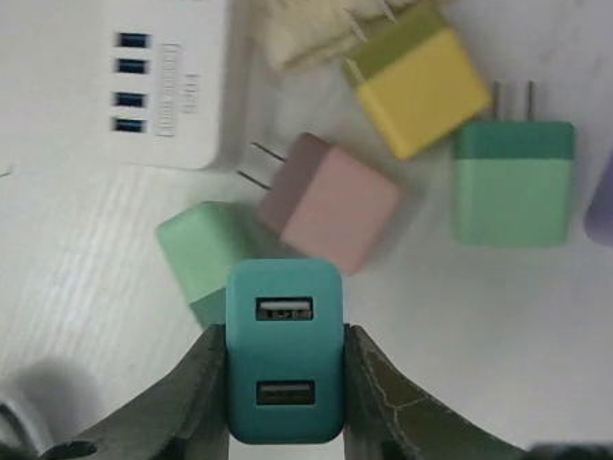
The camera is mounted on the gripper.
- Find the true width of the yellow plug at <418, 86>. [centimetres]
- ~4.1 centimetres
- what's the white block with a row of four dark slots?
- a multi-port USB charger
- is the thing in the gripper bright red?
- no, it's teal
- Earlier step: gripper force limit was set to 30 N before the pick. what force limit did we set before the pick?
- The gripper force limit was set to 30 N.
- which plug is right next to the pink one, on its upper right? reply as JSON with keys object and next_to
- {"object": "yellow plug", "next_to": "pink plug"}
